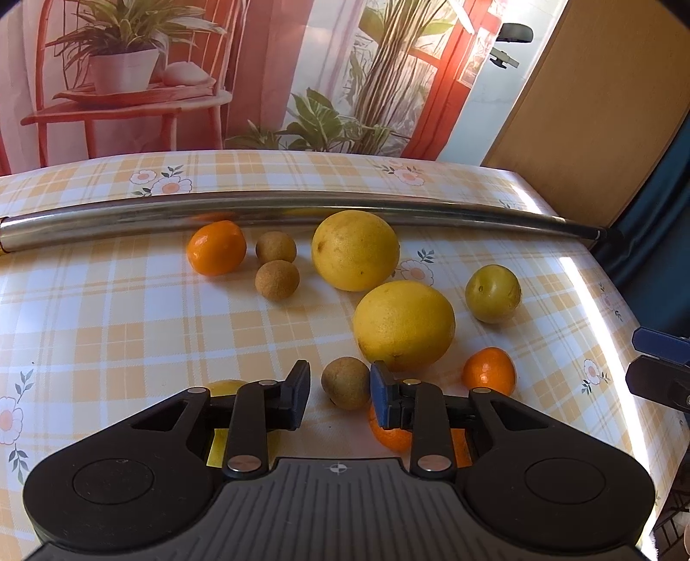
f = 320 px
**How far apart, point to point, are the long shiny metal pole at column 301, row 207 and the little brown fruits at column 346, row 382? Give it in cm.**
14.3 cm

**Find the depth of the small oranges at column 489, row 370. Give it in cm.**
18.4 cm

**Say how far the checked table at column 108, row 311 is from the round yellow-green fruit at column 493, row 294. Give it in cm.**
27.0 cm

